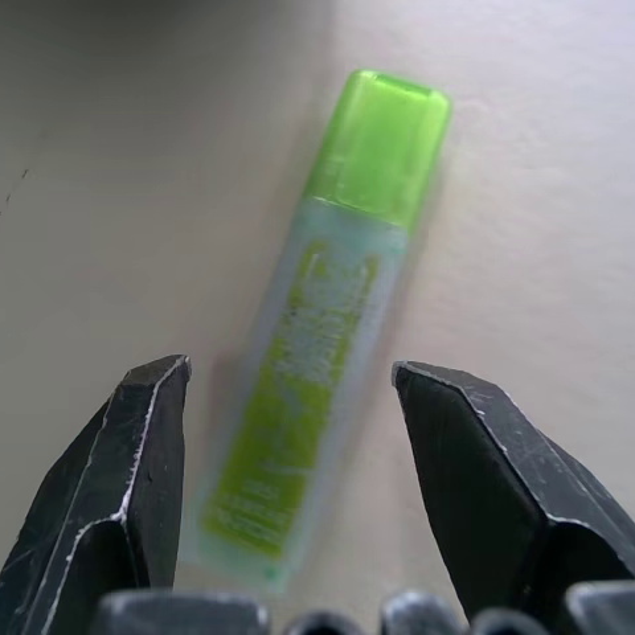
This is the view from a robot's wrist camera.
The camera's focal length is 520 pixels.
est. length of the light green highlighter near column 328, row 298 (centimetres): 11.3
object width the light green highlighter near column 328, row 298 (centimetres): 2.5
